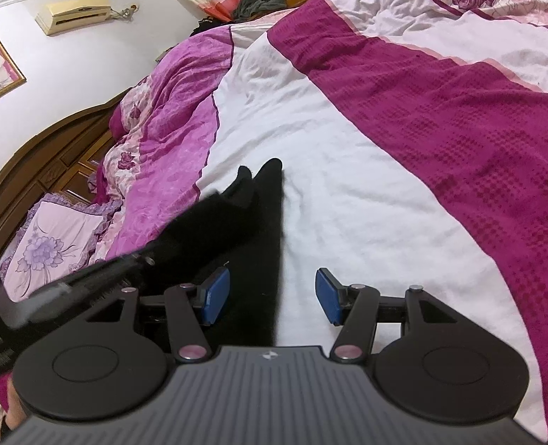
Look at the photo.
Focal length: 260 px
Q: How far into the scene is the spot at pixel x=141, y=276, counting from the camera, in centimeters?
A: 16.4 cm.
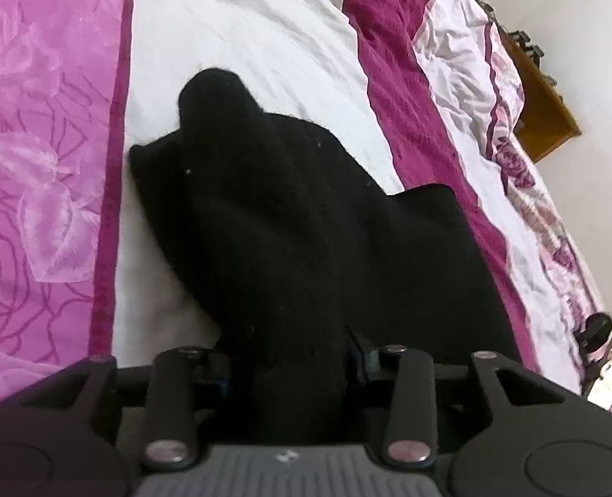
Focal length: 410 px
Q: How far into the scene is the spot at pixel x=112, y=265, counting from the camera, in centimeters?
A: 15.3 cm.
